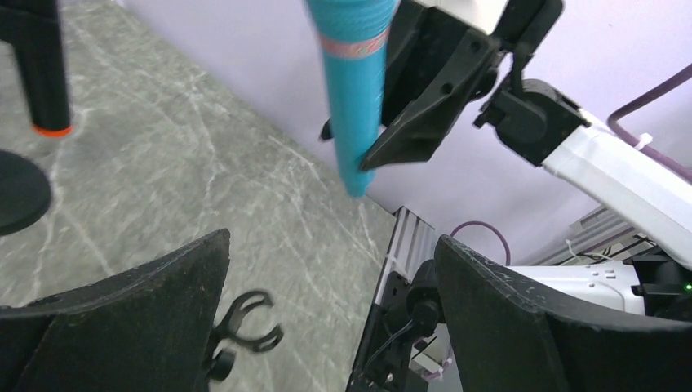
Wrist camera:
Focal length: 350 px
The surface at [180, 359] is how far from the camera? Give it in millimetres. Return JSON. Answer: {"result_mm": 106}
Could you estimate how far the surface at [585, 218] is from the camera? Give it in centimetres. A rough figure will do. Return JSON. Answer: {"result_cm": 68}
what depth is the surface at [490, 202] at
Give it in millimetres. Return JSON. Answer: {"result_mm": 720}
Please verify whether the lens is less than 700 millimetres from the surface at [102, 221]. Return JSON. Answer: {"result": true}
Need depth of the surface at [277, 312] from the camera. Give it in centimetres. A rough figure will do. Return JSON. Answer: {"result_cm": 47}
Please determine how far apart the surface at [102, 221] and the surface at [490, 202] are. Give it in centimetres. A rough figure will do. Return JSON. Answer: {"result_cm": 66}
